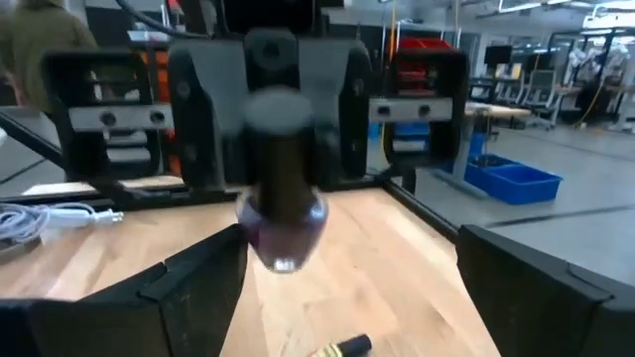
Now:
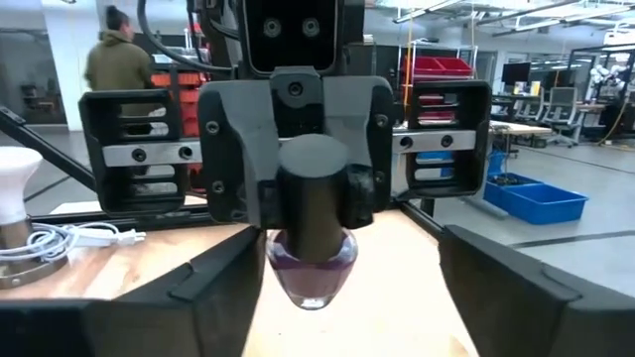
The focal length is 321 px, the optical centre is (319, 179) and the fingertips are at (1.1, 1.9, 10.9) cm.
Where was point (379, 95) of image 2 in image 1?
[355, 59]
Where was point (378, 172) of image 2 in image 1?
[354, 139]
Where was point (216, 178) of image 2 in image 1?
[188, 142]
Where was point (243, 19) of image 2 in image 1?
out of view
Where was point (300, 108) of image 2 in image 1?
[274, 70]
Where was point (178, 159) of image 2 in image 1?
[149, 123]
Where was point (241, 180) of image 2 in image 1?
[212, 144]
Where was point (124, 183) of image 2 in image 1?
[93, 150]
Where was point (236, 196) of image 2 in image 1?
[209, 163]
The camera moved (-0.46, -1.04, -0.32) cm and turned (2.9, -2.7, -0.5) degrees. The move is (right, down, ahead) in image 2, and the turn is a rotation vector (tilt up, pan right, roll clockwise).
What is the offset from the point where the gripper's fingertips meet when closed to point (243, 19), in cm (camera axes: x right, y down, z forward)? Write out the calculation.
Same point in image 1: out of view, so can't triangulate
Estimated depth ≈ 15.1 cm
Right of the camera = (x - centre x) · depth / focal length = (243 - 319) · 15.1 / 321 = -3.6 cm
Down from the camera = (y - centre y) · depth / focal length = (19 - 179) · 15.1 / 321 = -7.5 cm
From the fingertips = (right, down, depth) - fingertips = (-3.6, -7.5, 15.1) - (1.1, 1.9, 10.9) = (-4.7, -9.4, 4.2) cm
Between the fingers? no
